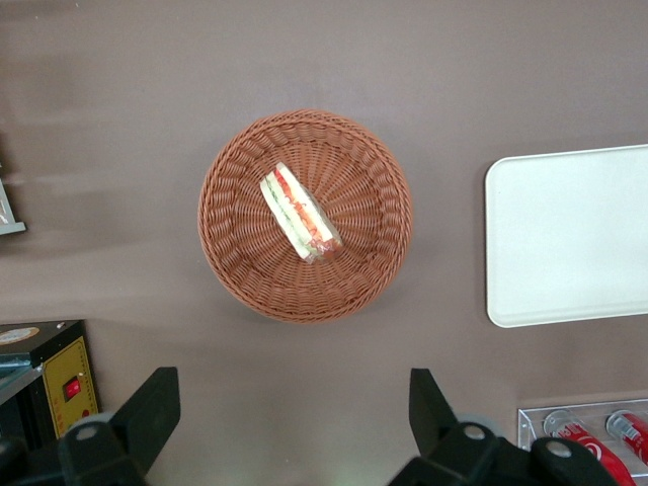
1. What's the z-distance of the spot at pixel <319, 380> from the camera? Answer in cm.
64.4 cm.
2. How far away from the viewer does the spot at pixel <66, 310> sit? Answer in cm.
It's about 61.2 cm away.
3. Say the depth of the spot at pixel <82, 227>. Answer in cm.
Close to 58.7 cm.
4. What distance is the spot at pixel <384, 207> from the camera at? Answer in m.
That's 0.567 m.
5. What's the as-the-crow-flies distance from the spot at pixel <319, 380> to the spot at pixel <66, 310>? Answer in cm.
My estimate is 41.5 cm.
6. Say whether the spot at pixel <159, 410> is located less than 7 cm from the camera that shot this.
no
